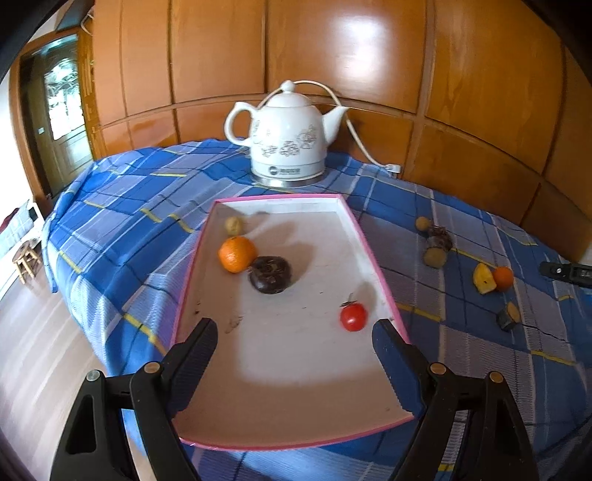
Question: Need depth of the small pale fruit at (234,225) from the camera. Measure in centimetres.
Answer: 27.8 centimetres

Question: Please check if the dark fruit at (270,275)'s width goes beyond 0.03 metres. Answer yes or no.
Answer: yes

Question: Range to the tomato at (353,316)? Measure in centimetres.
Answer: 18.6 centimetres

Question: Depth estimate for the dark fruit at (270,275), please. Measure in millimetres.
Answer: 215 millimetres

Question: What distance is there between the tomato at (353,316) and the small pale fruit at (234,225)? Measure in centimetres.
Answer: 18.1 centimetres

